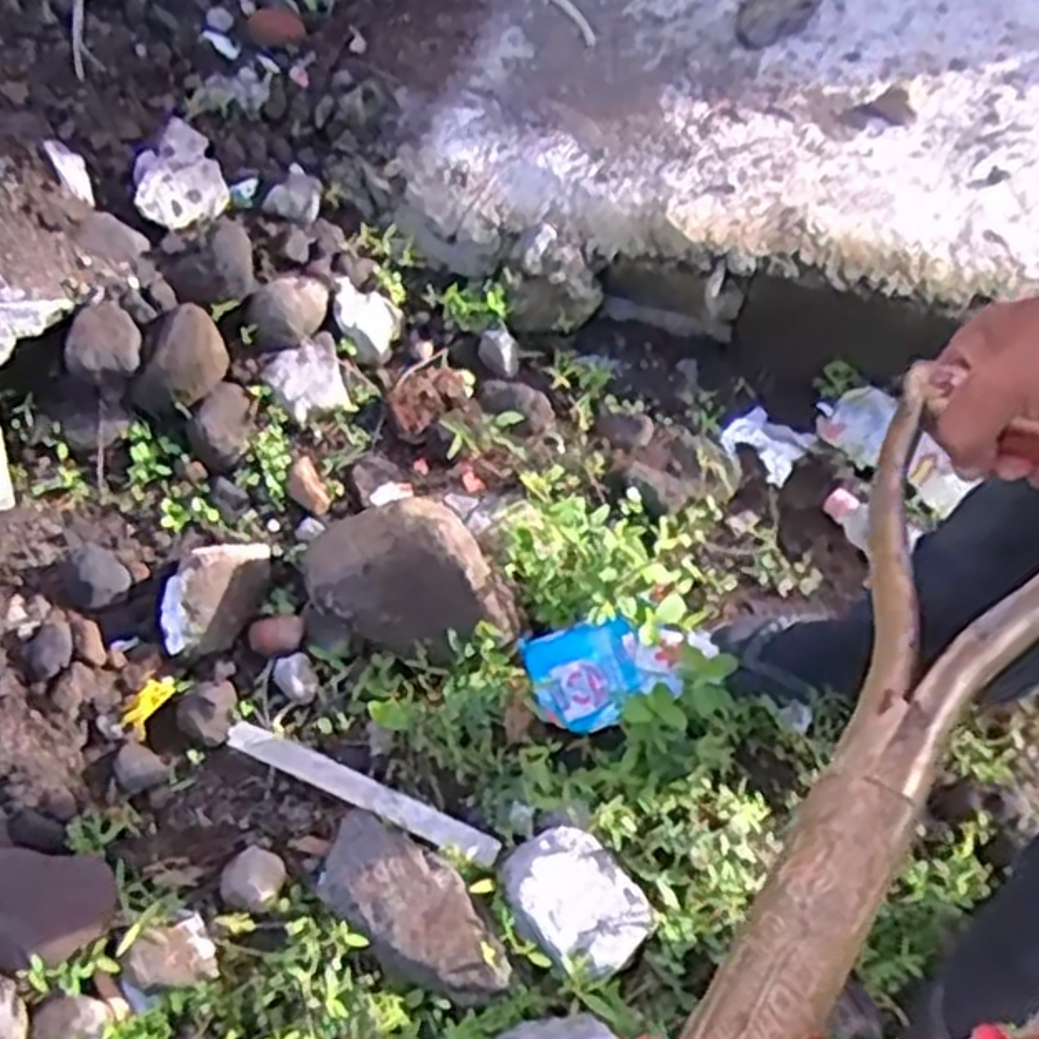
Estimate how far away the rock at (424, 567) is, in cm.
100.9
